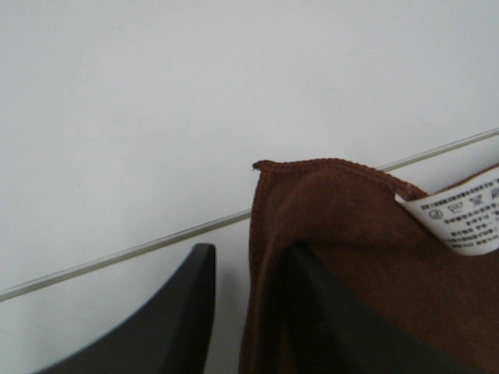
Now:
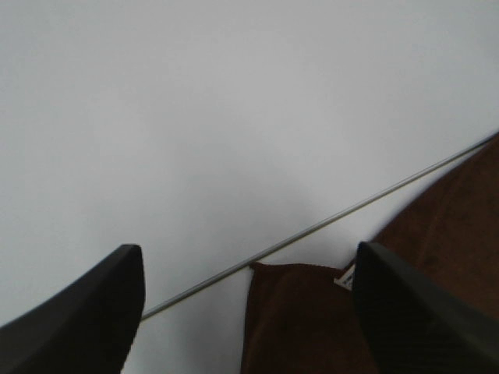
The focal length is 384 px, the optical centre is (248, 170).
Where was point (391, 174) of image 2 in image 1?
[424, 136]
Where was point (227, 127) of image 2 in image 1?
[232, 66]
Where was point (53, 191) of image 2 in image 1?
[11, 110]
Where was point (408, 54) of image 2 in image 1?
[449, 16]
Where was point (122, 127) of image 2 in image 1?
[107, 52]
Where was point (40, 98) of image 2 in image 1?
[18, 13]
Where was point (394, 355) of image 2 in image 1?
on the gripper
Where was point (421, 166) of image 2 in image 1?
[461, 131]
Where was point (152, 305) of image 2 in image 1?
[110, 254]
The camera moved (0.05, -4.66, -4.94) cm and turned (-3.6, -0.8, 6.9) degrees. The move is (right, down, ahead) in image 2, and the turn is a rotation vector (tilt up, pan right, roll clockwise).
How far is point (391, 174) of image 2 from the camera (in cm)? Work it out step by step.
Match in image 1: (424, 136)
Lens distortion: small
With the camera's turn undone = (424, 136) rotated by (3.6, 0.8, -6.9) degrees = (425, 90)
Shift in y = 90 − 174 = -84 px
Pixels from centre = 90 − 170 = -80 px
Depth = (focal length × move down − pixels from centre × move ahead) / shift = (384 × (-4.66) − (-80) × (-4.94)) / (-84) = (-1789.44 − 395.2) / (-84) = -2184.64 / (-84) = 26.0 cm
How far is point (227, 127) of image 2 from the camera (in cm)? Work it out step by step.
Match in image 1: (232, 66)
Lens distortion: small
With the camera's turn undone = (232, 66) rotated by (3.6, 0.8, -6.9) degrees = (223, 42)
Shift in y = 42 − 127 = -85 px
Pixels from centre = 42 − 170 = -128 px
Depth = (focal length × move down − pixels from centre × move ahead) / shift = (384 × (-4.66) − (-128) × (-4.94)) / (-85) = (-1789.44 − 632.32) / (-85) = -2421.76 / (-85) = 28.5 cm
